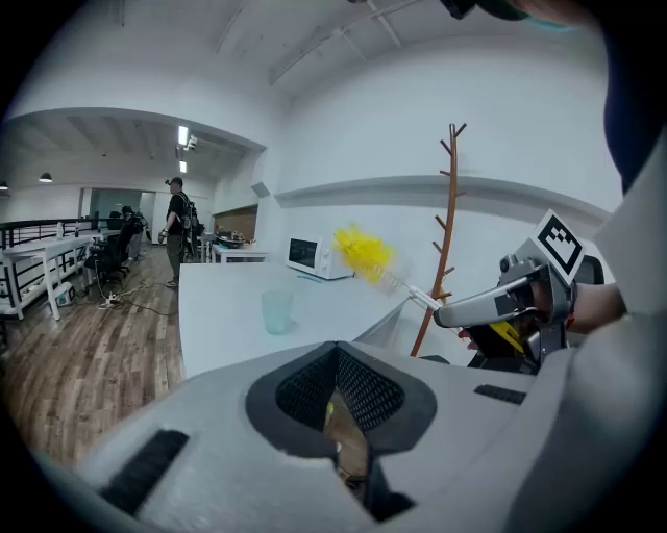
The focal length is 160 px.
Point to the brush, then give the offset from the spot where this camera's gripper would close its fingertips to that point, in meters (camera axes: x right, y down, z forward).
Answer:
(364, 253), offset (0.032, -0.070, 0.094)

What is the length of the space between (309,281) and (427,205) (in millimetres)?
917

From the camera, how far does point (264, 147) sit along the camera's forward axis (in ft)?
5.795

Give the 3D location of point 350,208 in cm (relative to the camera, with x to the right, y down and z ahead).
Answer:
(14.5, -50.6, 133.2)

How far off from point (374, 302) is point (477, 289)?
26.28 inches

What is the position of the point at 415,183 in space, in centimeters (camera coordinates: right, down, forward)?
(55.7, -56.8, 94.0)

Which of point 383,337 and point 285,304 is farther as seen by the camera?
point 383,337

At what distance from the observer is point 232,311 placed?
419 millimetres

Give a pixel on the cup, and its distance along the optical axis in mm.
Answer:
(278, 311), 348 mm

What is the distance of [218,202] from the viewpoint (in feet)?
14.735

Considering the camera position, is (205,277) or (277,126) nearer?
(205,277)

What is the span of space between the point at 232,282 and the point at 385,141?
4.359 ft

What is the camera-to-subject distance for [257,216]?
217.3 centimetres

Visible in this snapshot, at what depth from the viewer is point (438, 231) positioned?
89.7 centimetres

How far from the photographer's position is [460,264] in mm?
806

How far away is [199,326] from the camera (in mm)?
307

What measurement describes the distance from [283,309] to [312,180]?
4.730 feet

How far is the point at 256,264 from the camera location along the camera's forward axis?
1.074 meters
